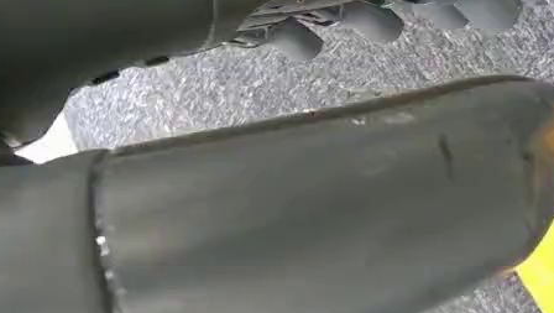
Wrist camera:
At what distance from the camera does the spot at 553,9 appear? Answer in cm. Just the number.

50

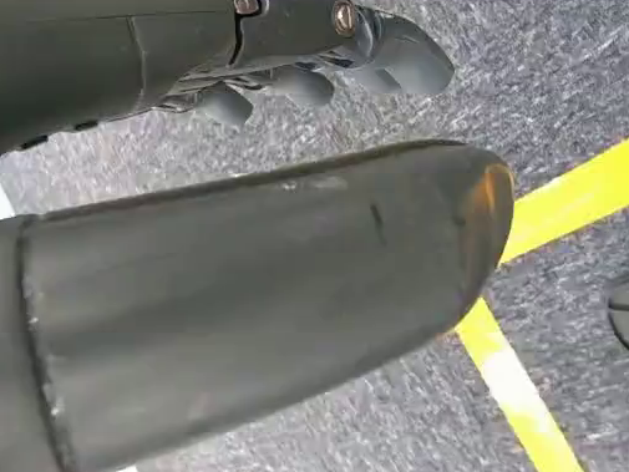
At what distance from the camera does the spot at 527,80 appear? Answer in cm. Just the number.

52

